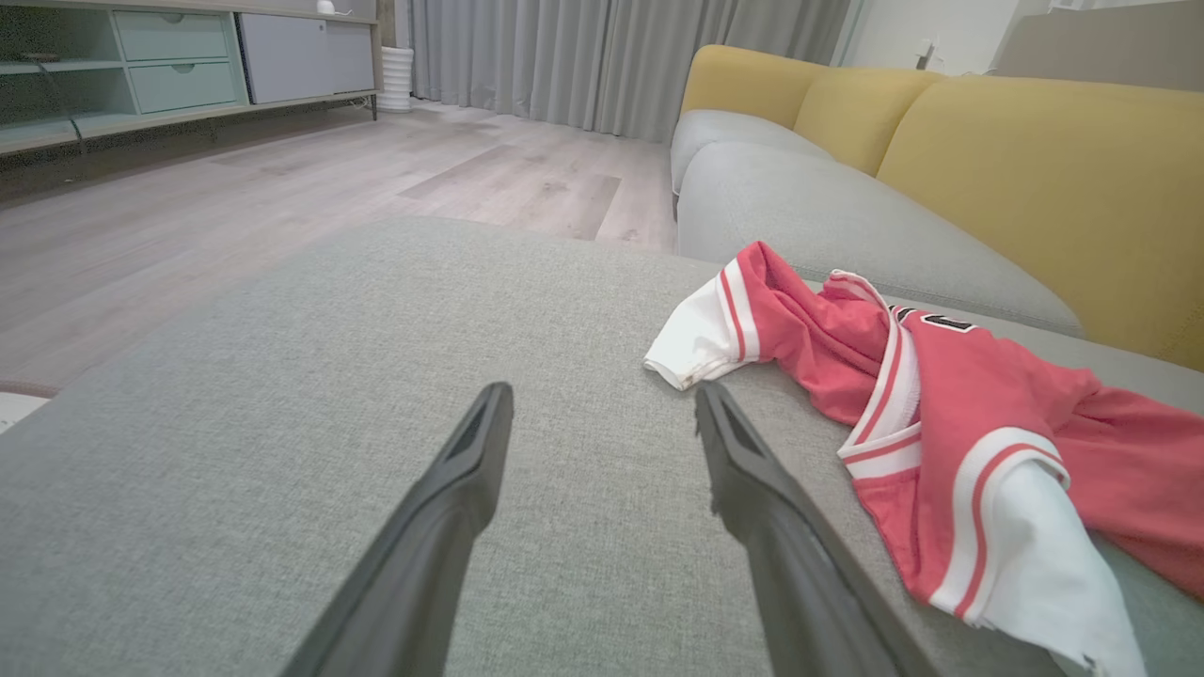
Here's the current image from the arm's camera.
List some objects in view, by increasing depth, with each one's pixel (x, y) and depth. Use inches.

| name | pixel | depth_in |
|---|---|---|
| red and white jersey | [981, 464] | 7.2 |
| yellow and gray sofa | [1075, 209] | 29.8 |
| white ribbed pot | [397, 62] | 107.6 |
| gray curtain | [614, 67] | 129.2 |

